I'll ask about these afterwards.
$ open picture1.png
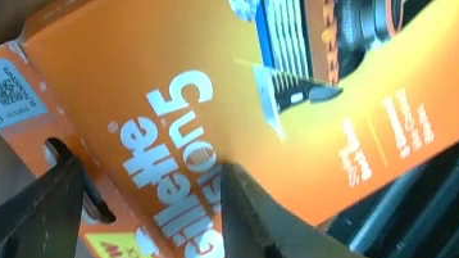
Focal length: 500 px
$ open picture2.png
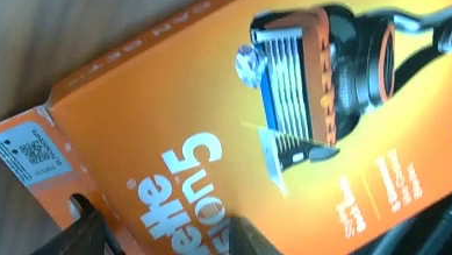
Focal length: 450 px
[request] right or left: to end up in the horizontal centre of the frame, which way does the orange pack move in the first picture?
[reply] left
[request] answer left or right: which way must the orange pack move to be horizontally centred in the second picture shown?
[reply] left
